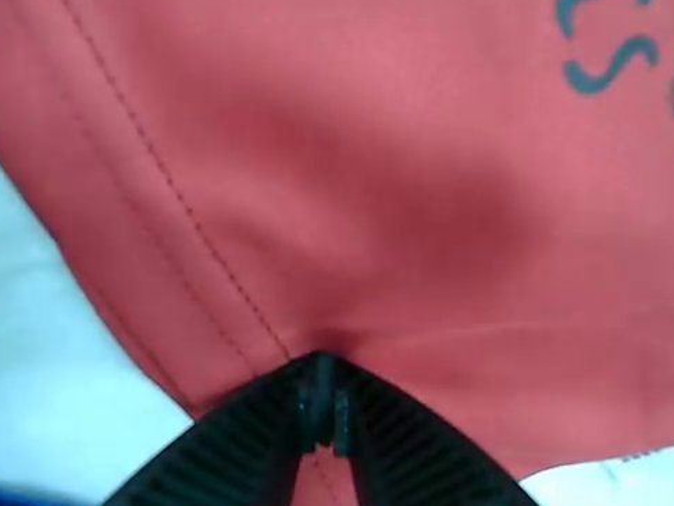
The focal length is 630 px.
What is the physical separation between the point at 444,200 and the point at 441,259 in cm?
1.3

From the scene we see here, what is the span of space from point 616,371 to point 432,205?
6.5 centimetres

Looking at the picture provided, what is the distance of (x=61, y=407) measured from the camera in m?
0.13

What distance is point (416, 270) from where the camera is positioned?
129 mm

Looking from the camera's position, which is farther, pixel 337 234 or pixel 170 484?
pixel 337 234

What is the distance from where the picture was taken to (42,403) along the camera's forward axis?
12.8 centimetres

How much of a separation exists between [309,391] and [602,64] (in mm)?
84

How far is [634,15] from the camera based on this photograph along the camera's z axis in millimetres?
118

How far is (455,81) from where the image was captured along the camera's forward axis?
114 millimetres

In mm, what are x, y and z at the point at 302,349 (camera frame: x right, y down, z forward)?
(-7, 20, 132)

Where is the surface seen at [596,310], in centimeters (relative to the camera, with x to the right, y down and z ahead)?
(5.9, 1.3, 14.0)

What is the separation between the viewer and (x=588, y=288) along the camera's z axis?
137 millimetres

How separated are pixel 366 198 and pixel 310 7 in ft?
0.11

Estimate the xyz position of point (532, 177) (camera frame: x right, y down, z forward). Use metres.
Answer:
(0.039, -0.015, 0.123)

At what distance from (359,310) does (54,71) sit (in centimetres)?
7.0

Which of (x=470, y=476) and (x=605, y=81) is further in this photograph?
(x=605, y=81)

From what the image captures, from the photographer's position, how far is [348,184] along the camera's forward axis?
0.389 ft

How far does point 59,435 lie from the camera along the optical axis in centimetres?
13.1

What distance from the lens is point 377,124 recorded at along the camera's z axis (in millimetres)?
114
